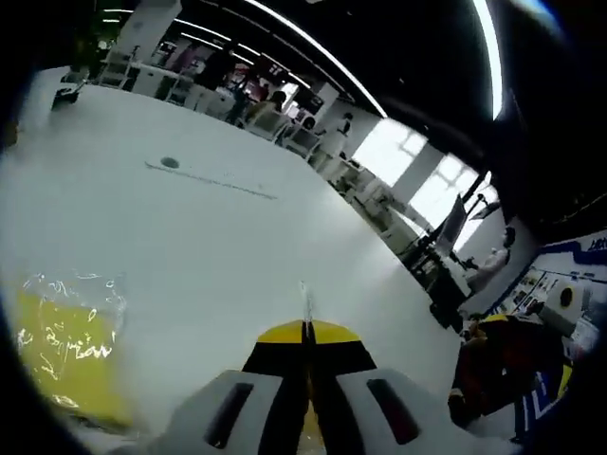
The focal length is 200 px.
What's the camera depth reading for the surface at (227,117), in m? 2.58 metres.
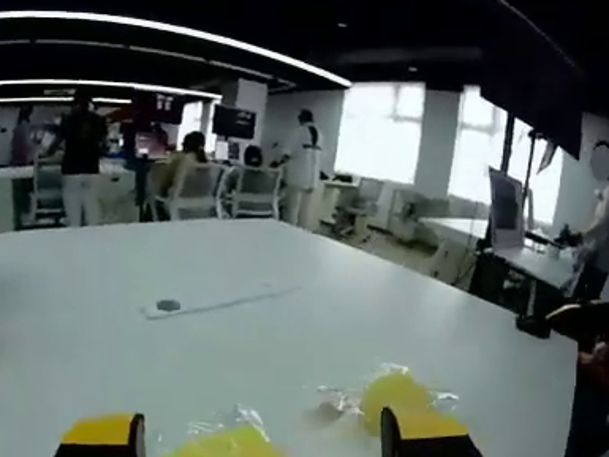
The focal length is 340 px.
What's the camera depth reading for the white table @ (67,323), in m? 0.38 metres.
